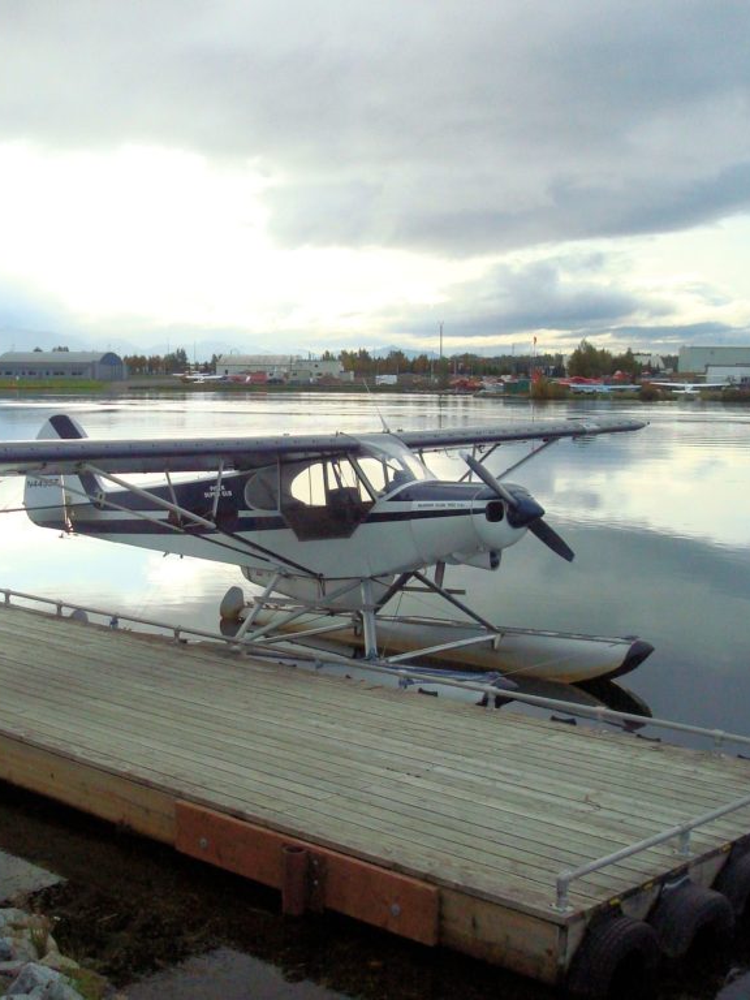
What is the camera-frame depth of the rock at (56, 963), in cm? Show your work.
Edges: (44, 956), (77, 970)
True size across the view: about 16.6 cm
Apparent size = sqrt((77 - 44)^2 + (970 - 956)^2) = 36 px
Focal length: about 1080 px
Distance = focal length * true size / apparent size = 1080 * 16.6 / 36 = 498.0 cm
